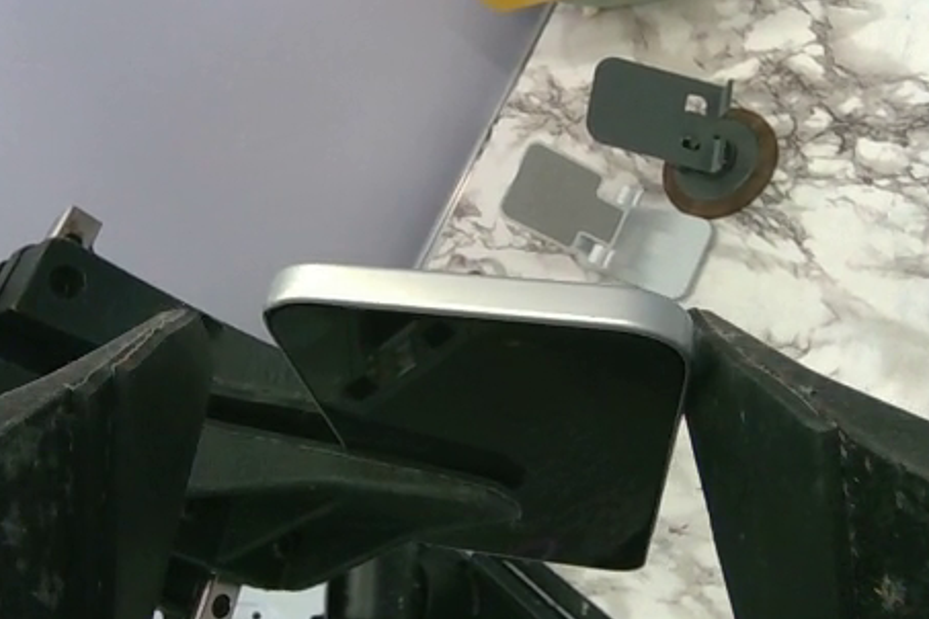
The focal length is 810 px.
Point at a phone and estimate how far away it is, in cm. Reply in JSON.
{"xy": [542, 390], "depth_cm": 13.8}
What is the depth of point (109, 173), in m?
0.667
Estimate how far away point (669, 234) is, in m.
0.628
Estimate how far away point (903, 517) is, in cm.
7.1
